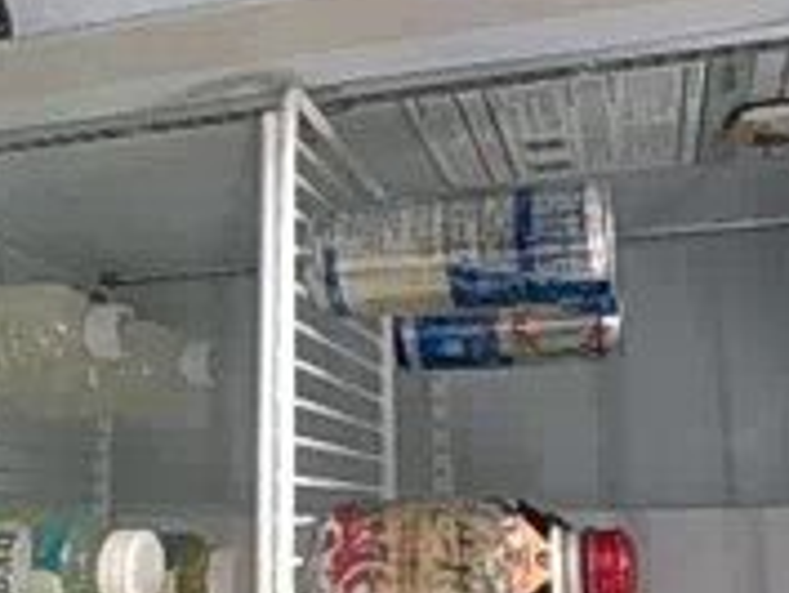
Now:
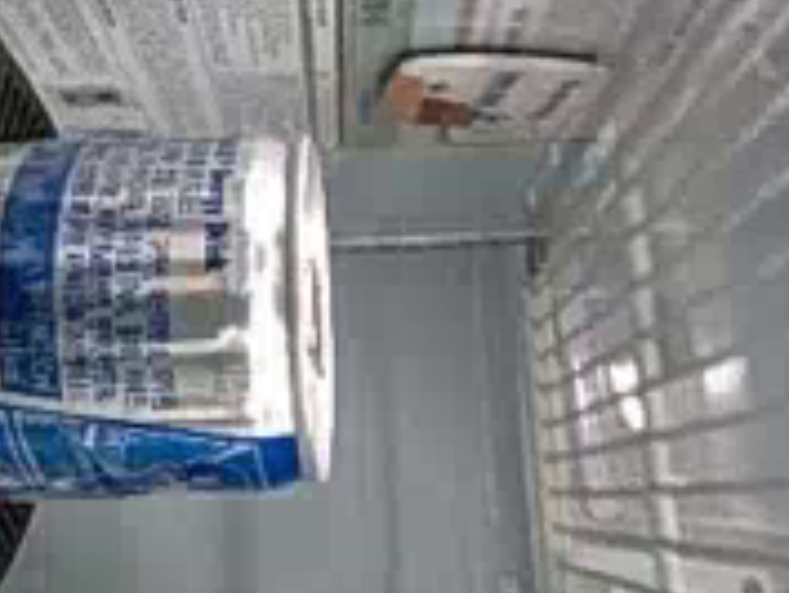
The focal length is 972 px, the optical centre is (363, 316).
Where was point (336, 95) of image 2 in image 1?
[697, 133]
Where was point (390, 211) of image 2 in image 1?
[730, 203]
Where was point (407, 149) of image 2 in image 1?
[743, 162]
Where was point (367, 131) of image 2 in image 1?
[716, 152]
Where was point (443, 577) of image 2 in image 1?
[771, 476]
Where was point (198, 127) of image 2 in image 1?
[605, 157]
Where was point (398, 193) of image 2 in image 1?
[734, 192]
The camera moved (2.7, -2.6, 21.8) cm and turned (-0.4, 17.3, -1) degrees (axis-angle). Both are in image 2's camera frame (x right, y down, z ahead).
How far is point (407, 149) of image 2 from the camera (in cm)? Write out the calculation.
Match in image 1: (743, 162)
Lens distortion: small
Without the rotation = (743, 162) rotated by (0.4, -17.3, 1) degrees = (435, 169)
Shift in x = 435 - 407 = 28 px
Pixels from centre = 435 - 363 = 72 px
Depth = (focal length * move right - pixels from centre * move ahead) / shift = (972 * 2.7 - 72 * 21.8) / 28 = (2624.4 - 1569.6) / 28 = 1054.8 / 28 = 37.7 cm
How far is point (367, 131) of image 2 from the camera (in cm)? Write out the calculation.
Match in image 1: (716, 152)
Lens distortion: small
Without the rotation = (716, 152) rotated by (0.4, -17.3, 1) degrees = (411, 158)
Shift in x = 411 - 367 = 44 px
Pixels from centre = 411 - 363 = 48 px
Depth = (focal length * move right - pixels from centre * move ahead) / shift = (972 * 2.7 - 48 * 21.8) / 44 = (2624.4 - 1046.4) / 44 = 1578 / 44 = 35.9 cm
